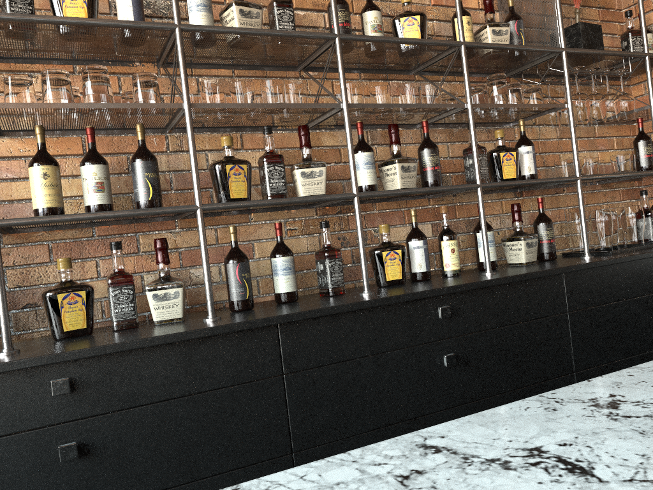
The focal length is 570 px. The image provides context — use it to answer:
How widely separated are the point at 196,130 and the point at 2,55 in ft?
2.18

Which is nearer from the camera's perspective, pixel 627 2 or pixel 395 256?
pixel 395 256

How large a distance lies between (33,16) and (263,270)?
44.7 inches

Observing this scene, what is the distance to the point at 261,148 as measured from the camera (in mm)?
2264

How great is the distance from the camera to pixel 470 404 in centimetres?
204

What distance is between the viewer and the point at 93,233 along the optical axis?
1989 mm

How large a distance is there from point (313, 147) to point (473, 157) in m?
0.65

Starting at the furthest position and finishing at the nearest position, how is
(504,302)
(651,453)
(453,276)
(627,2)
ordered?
(627,2) → (453,276) → (504,302) → (651,453)

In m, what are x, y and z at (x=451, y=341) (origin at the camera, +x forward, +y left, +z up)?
(2.01, -0.45, -0.34)

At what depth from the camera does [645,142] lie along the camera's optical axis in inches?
114

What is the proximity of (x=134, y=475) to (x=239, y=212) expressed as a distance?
102cm

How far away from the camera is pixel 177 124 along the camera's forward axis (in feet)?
6.52

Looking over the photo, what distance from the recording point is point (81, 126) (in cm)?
193

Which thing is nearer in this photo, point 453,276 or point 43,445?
point 43,445

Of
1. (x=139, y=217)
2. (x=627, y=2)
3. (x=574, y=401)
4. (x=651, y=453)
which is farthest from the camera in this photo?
(x=627, y=2)

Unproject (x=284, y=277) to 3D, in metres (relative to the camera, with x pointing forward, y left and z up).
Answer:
(2.02, 0.15, -0.12)

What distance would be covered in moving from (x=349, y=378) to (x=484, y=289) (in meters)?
0.63

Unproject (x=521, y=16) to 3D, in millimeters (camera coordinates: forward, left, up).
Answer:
(2685, -928, 1085)

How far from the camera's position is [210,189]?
2180 millimetres

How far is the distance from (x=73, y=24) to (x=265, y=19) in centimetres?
85

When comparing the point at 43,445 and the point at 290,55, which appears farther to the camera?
the point at 290,55

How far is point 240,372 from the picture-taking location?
1.68 m

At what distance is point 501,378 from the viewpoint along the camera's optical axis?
2.10 metres
